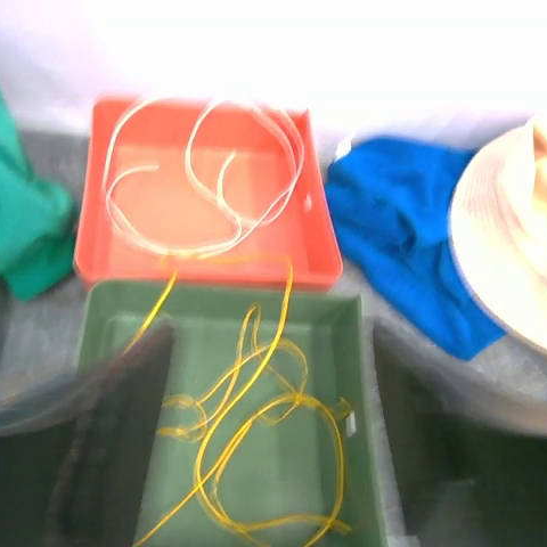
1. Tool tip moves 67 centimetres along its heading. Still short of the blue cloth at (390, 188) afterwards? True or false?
false
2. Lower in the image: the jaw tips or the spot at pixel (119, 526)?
the spot at pixel (119, 526)
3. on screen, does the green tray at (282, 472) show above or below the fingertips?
below
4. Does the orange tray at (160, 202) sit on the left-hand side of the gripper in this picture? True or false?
true
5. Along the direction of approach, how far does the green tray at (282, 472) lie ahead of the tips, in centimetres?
1.7 centimetres
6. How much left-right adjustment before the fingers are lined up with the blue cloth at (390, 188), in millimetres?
right by 116 millimetres
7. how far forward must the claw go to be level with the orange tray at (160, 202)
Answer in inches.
9.5 inches
